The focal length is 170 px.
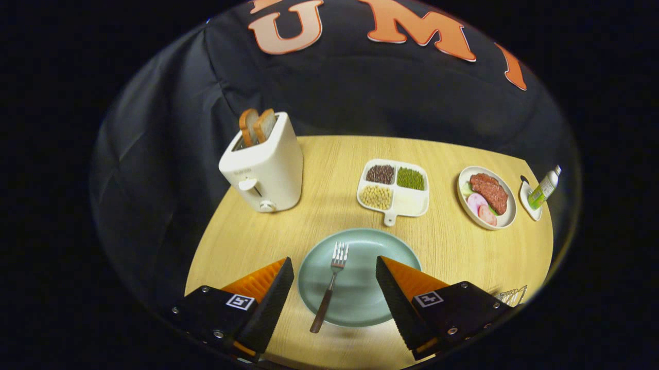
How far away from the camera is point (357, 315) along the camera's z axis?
20.1 cm

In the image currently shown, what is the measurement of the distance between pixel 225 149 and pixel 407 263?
2.901ft

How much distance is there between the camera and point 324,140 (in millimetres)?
579

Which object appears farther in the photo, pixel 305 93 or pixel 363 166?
pixel 305 93

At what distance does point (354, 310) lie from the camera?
209 mm

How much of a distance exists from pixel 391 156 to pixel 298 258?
0.391 metres

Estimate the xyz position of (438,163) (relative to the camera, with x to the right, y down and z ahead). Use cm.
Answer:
(30.6, -9.6, 42.3)

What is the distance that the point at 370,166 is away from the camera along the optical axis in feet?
1.408

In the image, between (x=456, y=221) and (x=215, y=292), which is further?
(x=456, y=221)

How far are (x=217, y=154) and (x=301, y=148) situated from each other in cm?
46.3

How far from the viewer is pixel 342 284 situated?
0.245 m

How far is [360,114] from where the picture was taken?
573mm

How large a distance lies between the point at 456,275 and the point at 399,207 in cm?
20.6

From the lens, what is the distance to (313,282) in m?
0.247

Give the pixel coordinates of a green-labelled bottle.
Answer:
[543,187]

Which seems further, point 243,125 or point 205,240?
point 205,240

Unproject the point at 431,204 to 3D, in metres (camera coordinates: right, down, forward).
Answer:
(0.217, 0.034, 0.334)

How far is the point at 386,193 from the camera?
35.5 cm
